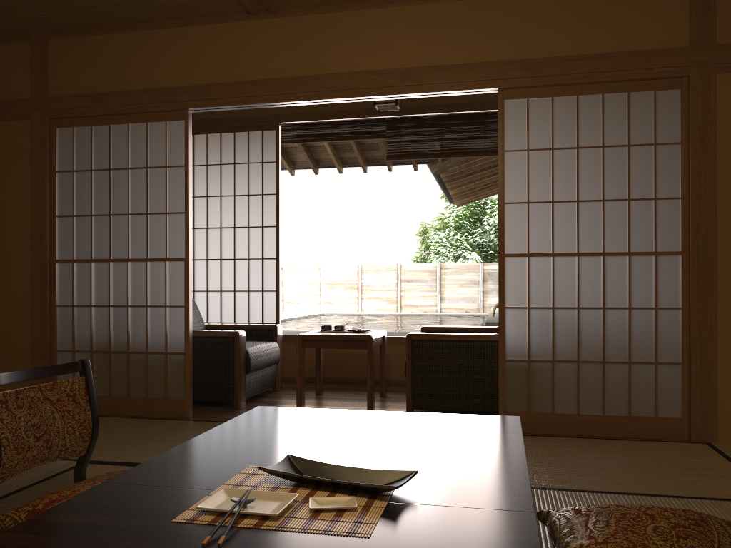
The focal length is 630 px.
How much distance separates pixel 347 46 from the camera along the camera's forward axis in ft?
12.3

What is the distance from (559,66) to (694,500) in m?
2.29

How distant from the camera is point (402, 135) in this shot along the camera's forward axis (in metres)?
5.43

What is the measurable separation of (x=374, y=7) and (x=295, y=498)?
10.3 ft

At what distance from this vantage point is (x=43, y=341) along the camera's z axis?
13.6ft

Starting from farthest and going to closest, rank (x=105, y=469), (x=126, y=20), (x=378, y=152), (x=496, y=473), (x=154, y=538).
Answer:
(x=378, y=152) > (x=126, y=20) > (x=105, y=469) > (x=496, y=473) > (x=154, y=538)

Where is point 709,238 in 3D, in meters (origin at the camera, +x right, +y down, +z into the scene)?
(1.81, -0.25, 3.32)

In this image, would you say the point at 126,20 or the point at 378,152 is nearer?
the point at 126,20

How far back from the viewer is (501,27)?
11.7ft

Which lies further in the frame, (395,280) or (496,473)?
(395,280)

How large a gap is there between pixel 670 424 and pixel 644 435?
14 cm

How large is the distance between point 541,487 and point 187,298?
95.2 inches

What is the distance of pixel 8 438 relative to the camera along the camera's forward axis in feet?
6.73

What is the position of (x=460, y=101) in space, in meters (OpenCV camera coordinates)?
(0.79, -1.54, 5.25)

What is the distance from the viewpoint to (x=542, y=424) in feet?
11.5

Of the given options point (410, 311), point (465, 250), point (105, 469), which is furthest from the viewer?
point (465, 250)

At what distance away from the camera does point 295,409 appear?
239 cm

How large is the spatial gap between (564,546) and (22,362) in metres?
3.77

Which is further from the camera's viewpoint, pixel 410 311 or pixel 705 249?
pixel 410 311

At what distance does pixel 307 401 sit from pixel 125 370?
3.37 meters

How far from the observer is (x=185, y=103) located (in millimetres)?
3947

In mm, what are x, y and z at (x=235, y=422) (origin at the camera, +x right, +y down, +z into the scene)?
(-448, 466, 2176)

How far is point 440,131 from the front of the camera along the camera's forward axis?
538 centimetres
